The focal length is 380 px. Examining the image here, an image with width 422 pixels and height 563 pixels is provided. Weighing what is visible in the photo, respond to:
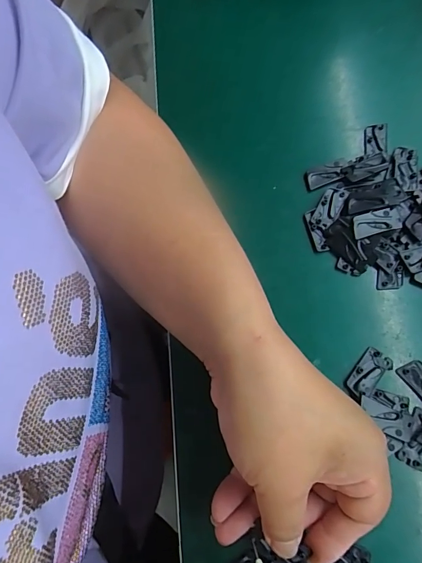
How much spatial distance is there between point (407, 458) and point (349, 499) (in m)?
0.068

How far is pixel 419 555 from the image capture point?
222 millimetres

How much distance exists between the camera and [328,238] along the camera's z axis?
0.899 feet

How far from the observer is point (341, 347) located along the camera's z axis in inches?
10.10

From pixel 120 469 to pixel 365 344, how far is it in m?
0.208

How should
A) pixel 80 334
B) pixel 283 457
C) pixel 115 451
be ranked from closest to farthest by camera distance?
pixel 283 457 → pixel 80 334 → pixel 115 451

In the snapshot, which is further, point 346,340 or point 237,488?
point 346,340

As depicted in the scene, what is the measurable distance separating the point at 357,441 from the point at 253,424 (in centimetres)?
5.0

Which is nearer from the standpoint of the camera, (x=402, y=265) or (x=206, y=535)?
(x=206, y=535)

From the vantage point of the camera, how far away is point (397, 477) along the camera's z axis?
0.235 metres

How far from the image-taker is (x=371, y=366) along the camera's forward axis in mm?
251

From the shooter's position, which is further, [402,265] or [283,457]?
[402,265]

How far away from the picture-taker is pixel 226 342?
0.189m

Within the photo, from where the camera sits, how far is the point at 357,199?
274 mm

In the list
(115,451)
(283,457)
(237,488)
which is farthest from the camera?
(115,451)

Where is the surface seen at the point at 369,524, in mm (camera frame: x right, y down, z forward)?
(81, 125, 196)

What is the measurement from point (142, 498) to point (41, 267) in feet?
0.822

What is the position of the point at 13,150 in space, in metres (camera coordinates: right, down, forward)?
(-0.081, -0.054, 0.155)

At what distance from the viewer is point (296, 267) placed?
0.905 ft

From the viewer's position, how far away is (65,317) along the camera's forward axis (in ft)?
0.596

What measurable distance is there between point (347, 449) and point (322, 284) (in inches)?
4.85

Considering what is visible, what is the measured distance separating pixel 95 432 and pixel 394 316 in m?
0.207

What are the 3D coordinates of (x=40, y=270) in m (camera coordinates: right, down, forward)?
(-0.076, -0.005, 0.169)
